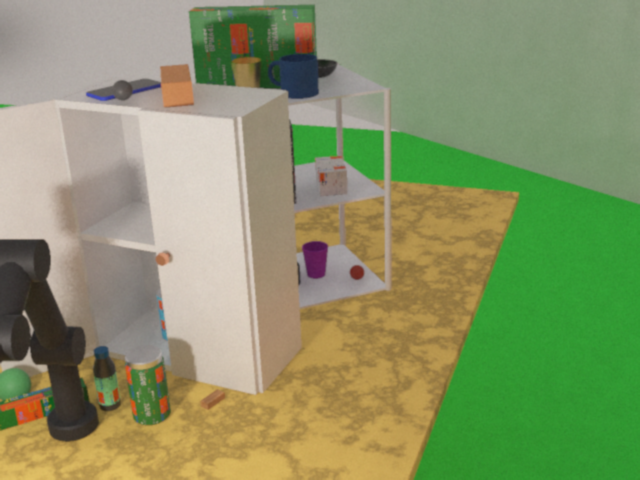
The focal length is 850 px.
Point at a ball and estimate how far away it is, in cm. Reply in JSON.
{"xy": [14, 383], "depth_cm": 175.0}
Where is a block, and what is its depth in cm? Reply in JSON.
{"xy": [176, 86], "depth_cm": 160.3}
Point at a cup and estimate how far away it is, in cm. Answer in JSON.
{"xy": [315, 258], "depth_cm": 220.8}
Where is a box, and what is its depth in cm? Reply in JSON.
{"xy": [331, 176], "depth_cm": 205.5}
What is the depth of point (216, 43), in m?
1.976
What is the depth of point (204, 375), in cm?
181.5
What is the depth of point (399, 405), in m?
1.727
